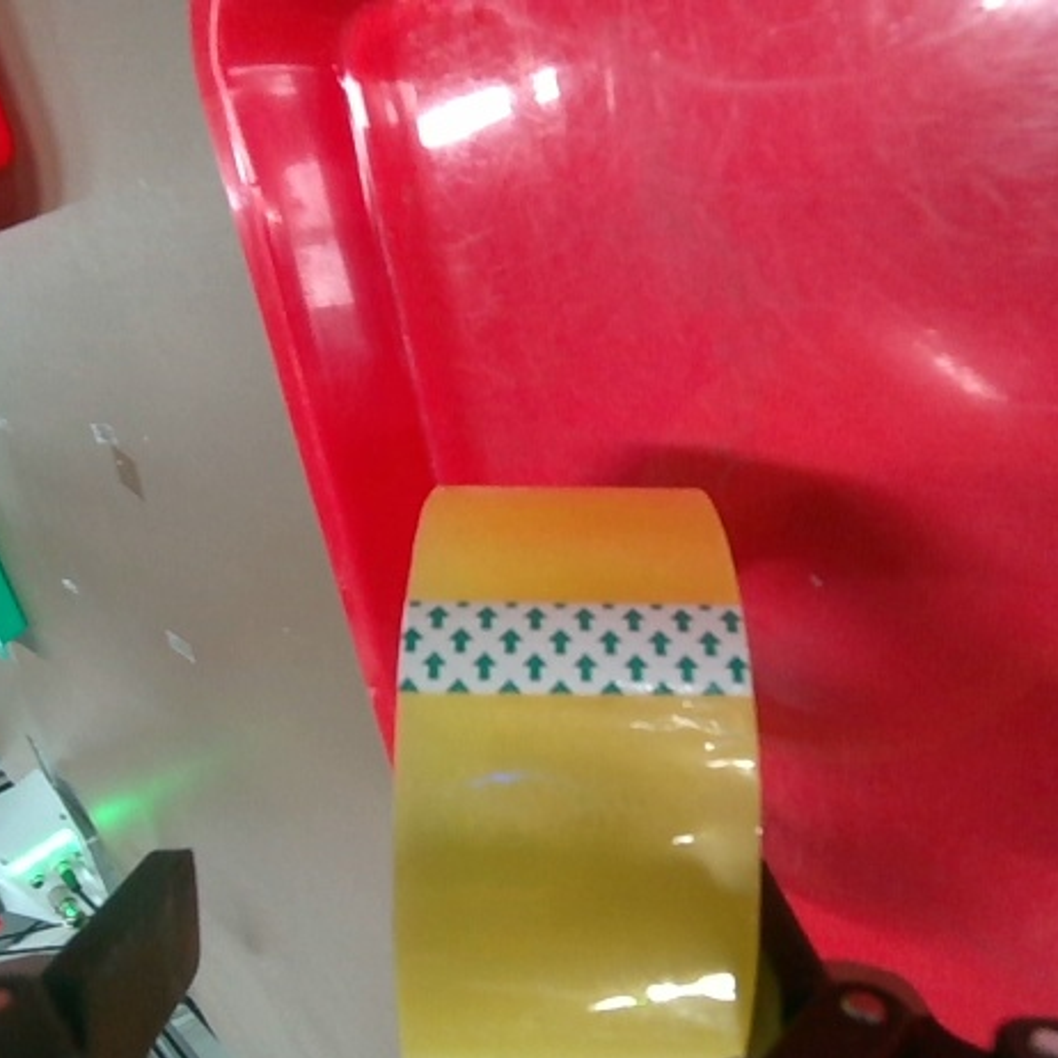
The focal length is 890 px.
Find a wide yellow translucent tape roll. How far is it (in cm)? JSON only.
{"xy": [580, 800], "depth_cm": 11.8}
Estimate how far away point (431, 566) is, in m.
0.135
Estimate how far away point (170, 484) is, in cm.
42.9
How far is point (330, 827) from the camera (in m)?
0.458
